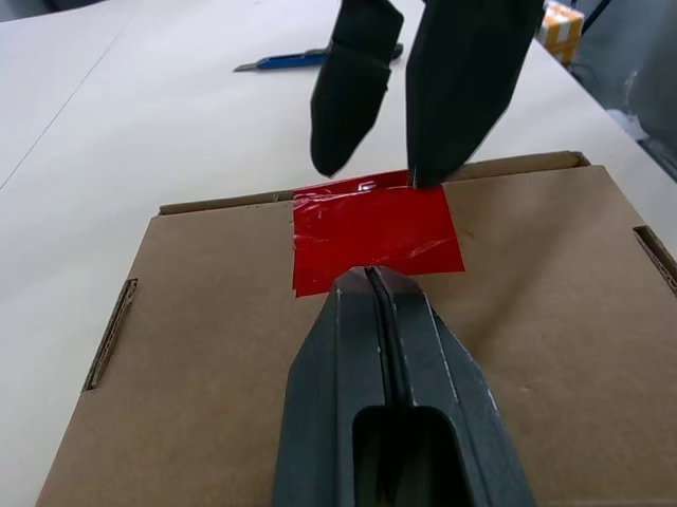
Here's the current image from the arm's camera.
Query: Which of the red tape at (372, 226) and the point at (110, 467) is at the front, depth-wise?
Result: point at (110, 467)
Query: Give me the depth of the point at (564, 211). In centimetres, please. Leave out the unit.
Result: 11.4
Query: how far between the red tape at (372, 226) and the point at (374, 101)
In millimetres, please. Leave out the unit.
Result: 61
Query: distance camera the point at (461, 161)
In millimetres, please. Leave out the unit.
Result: 116
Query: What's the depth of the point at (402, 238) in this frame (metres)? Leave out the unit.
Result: 0.117
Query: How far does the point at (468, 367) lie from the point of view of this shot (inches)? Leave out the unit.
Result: 2.5
